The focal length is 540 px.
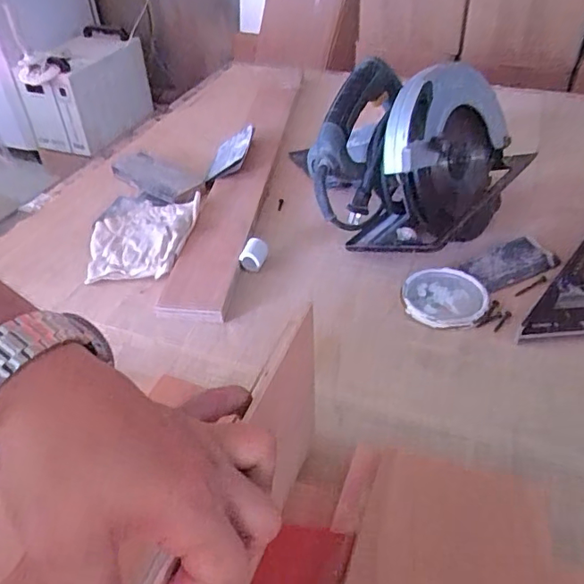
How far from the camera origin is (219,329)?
59.3 cm

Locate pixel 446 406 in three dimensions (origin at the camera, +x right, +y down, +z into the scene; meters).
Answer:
(0.142, 0.105, 0.498)

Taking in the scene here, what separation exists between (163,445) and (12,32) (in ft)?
6.143

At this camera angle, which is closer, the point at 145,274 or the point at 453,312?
the point at 453,312

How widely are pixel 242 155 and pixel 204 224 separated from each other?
17.4 centimetres

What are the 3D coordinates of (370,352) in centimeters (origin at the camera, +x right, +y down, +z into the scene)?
(8.0, 6.2, 55.5)

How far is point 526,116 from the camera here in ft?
2.958

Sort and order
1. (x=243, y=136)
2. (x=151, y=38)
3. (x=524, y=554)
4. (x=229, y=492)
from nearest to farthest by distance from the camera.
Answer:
1. (x=229, y=492)
2. (x=524, y=554)
3. (x=243, y=136)
4. (x=151, y=38)

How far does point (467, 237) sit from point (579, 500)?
12.68 inches

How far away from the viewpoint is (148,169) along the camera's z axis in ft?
2.714

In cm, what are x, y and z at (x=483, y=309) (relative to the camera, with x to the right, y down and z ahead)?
(20.2, 1.8, 57.3)

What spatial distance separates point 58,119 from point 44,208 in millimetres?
1269

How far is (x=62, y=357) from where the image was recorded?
0.234m

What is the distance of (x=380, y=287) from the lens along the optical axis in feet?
2.039

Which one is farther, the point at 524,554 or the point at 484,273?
the point at 484,273

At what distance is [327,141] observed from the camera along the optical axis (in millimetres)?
627

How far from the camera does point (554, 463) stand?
44.5cm

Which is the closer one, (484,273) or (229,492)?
(229,492)

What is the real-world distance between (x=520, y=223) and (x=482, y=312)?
15.7cm

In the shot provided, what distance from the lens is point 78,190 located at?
84.0 centimetres

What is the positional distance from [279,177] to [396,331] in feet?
1.107

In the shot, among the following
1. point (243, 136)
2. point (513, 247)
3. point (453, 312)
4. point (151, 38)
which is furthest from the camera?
point (151, 38)

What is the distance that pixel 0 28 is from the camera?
166.8 centimetres
